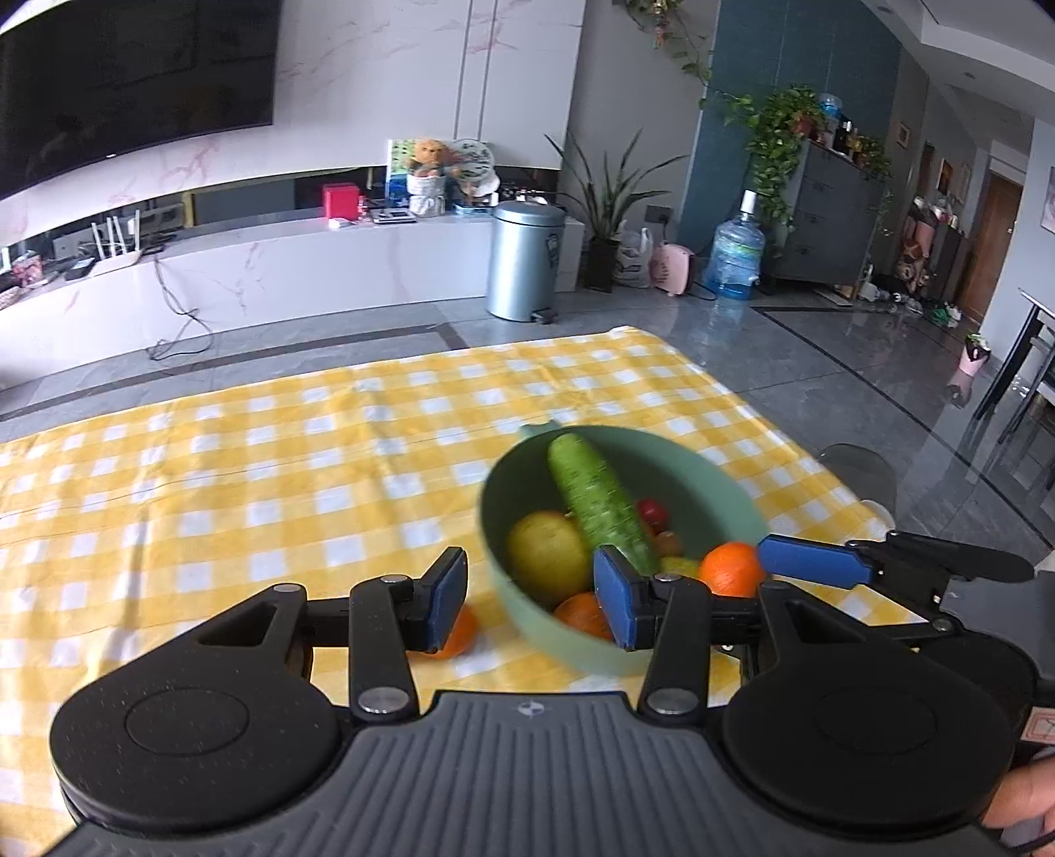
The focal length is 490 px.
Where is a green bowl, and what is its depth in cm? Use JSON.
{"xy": [712, 513], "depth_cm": 35.5}
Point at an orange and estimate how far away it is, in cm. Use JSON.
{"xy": [730, 569], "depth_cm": 25.4}
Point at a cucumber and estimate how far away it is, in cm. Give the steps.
Pixel: (591, 489)
Edge pixels: (576, 520), (627, 494)
Size in the image = sqrt((627 - 576)**2 + (520 - 494)**2) = 57 px
Real size ~ 3.6 cm
Distance from the camera = focal length * real size / size in the image = 490 * 3.6 / 57 = 30.9 cm
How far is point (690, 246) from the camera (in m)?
2.469
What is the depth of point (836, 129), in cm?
217.3
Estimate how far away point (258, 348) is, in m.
1.378
